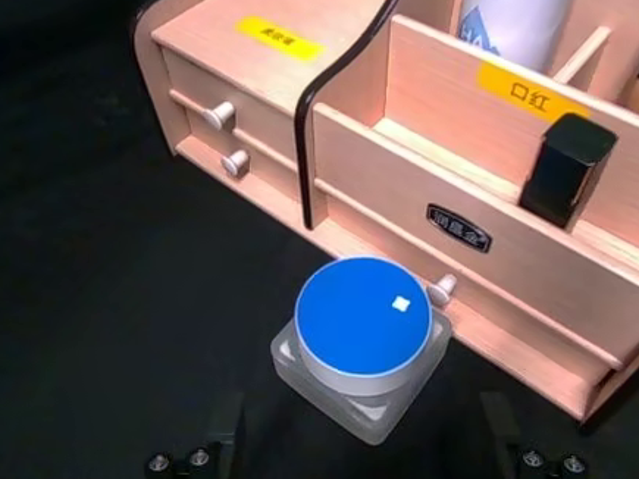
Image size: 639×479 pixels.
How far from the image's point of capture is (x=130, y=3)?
0.466m

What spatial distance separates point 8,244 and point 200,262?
11.1 cm

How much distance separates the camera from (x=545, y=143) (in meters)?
0.189

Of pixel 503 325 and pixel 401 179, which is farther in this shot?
pixel 503 325

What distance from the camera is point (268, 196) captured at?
0.331 meters

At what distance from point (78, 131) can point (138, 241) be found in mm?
107

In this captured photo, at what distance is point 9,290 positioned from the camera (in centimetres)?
30.7

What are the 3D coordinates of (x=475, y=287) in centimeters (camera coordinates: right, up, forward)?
(7.1, -2.2, 26.1)

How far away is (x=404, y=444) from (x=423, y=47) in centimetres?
17.6

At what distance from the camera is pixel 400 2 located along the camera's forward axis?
10.20 inches

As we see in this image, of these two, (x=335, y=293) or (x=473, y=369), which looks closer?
(x=335, y=293)

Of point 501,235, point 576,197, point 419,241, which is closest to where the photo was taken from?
point 576,197

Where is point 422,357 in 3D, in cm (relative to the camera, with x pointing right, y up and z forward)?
(4.0, -4.5, 22.2)

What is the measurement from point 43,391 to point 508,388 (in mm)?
215

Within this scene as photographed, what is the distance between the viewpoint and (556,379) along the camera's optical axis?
258 mm

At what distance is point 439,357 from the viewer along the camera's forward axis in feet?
0.831

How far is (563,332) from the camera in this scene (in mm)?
231

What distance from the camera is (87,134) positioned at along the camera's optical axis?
1.232 feet

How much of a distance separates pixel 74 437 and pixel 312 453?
0.106 m

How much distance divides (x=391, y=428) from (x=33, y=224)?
0.759ft

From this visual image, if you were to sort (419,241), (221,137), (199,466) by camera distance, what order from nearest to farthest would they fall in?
(199,466), (419,241), (221,137)

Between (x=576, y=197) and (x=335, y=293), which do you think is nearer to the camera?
(x=576, y=197)

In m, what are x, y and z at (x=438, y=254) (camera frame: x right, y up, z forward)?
(0.053, -0.007, 0.255)
